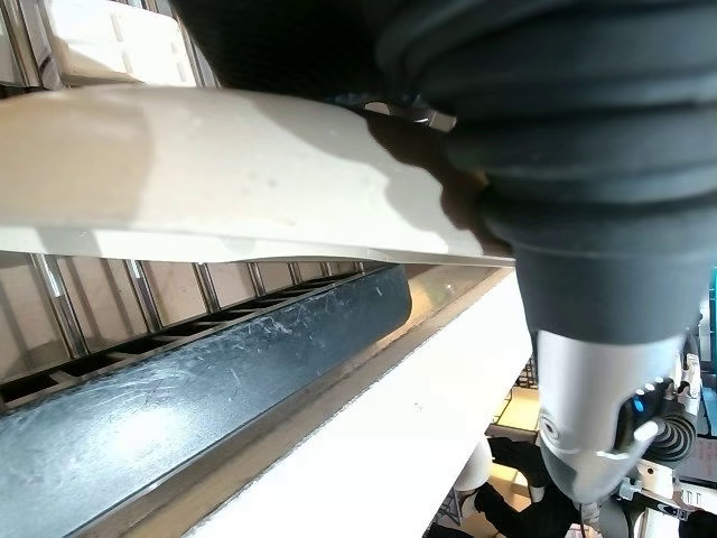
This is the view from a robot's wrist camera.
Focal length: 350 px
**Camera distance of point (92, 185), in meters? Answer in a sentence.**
The range from the camera to point (92, 185) is 0.087 meters.

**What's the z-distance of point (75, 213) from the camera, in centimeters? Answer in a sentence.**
The depth of point (75, 213) is 8.7 centimeters.

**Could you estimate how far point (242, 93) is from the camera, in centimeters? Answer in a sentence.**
The estimated depth of point (242, 93) from the camera is 7.8 centimeters.

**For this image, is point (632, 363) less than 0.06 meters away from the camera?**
No.

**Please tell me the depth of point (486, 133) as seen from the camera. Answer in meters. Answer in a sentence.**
Looking through the camera, point (486, 133) is about 0.070 meters away.

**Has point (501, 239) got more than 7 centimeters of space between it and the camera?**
Yes.

